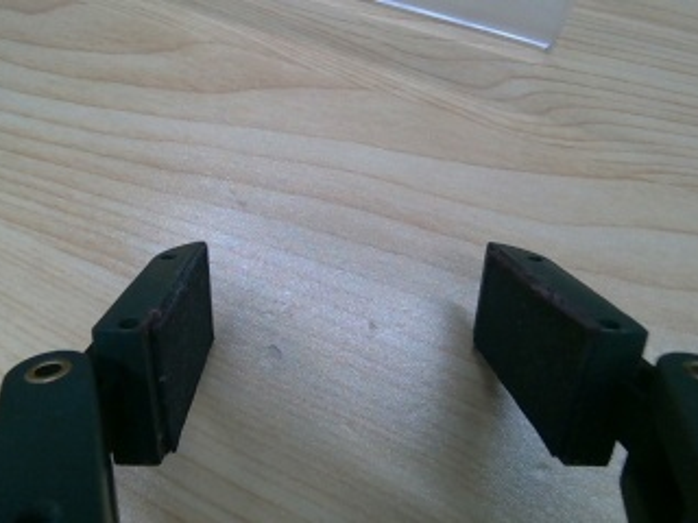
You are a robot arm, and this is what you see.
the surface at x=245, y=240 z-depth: 12.5 centimeters
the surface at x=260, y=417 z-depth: 10.4 centimeters
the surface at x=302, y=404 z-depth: 10.6 centimeters
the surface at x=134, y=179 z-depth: 13.1 centimeters
